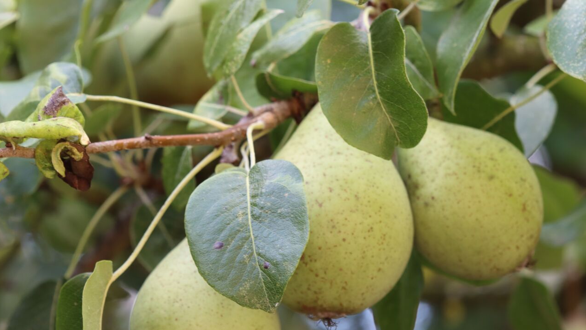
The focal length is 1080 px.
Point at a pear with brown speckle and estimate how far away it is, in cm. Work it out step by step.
Position in the image: (346, 223)
Opposite edges: (318, 105), (355, 311)
Span in pixels = √((355 - 318)² + (311 - 105)²) = 209 px
Real span ≈ 9.1 cm
Depth = focal length × real span / span in pixels = 1080 × 9.1 / 209 = 47.0 cm
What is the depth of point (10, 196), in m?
0.60
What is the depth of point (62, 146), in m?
0.44
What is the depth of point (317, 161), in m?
0.47
